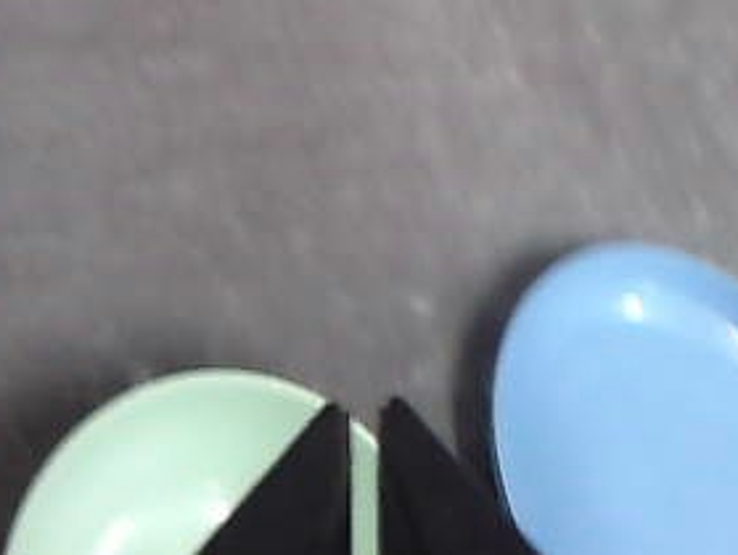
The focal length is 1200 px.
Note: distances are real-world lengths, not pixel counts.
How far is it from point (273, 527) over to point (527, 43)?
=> 532 millimetres
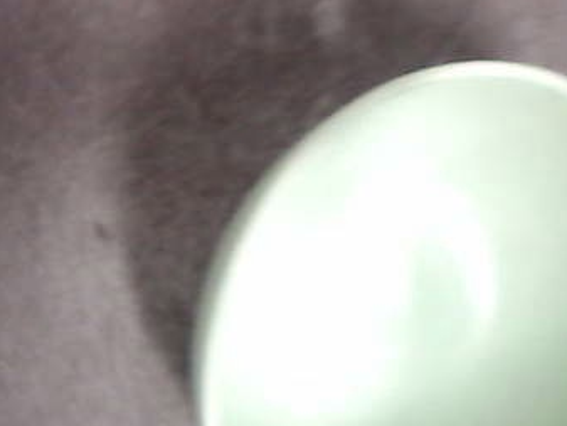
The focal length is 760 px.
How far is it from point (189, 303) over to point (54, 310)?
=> 34 millimetres
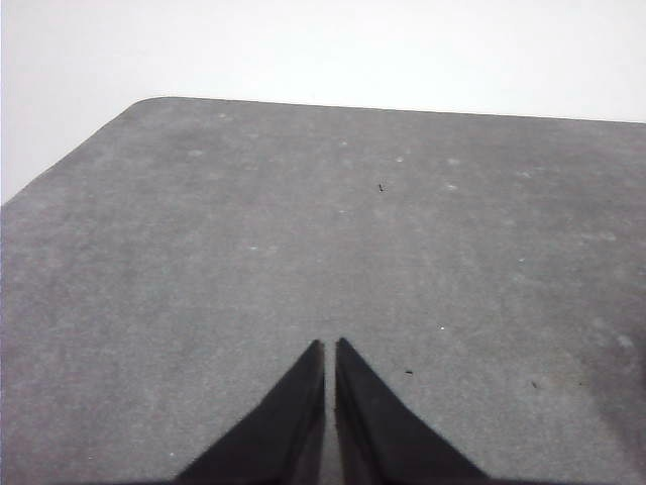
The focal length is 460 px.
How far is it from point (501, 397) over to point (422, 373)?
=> 45 millimetres
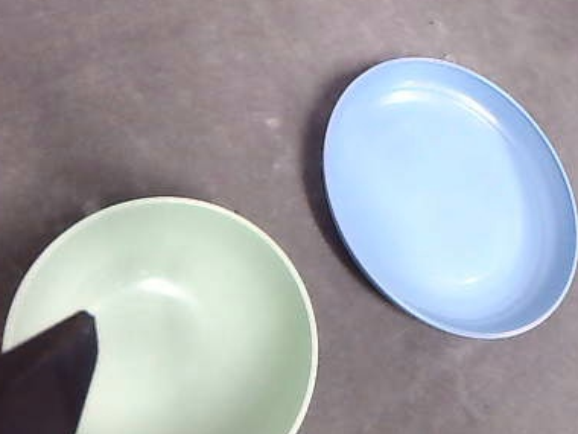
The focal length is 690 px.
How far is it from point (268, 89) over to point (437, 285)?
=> 168 millimetres
